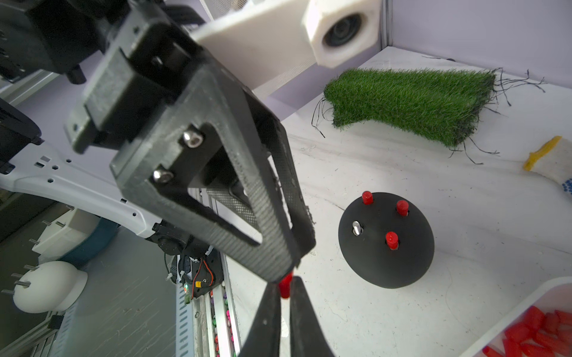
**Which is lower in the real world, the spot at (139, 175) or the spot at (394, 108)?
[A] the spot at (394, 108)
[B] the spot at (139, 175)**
[A] the spot at (394, 108)

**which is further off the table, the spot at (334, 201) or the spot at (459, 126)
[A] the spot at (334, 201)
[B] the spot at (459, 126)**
[B] the spot at (459, 126)

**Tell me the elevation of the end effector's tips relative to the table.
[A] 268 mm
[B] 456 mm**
[A] 268 mm

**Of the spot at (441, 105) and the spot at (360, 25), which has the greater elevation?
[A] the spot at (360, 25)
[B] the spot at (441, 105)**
[A] the spot at (360, 25)

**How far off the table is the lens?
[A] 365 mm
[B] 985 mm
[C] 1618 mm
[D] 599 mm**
[A] 365 mm

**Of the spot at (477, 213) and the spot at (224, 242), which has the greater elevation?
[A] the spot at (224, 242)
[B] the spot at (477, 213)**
[A] the spot at (224, 242)

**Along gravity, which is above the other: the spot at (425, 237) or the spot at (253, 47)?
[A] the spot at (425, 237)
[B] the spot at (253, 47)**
[B] the spot at (253, 47)

